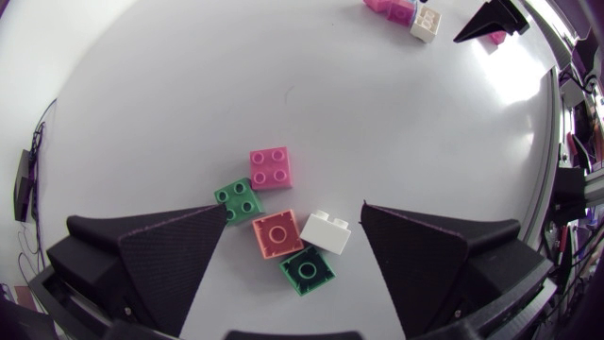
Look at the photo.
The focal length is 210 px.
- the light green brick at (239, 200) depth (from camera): 162 millimetres
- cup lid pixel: Can't see any cup lid
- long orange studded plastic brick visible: NO
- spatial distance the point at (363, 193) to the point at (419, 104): 111 millimetres
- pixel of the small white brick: (327, 231)
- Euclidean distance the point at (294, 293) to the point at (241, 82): 212 millimetres
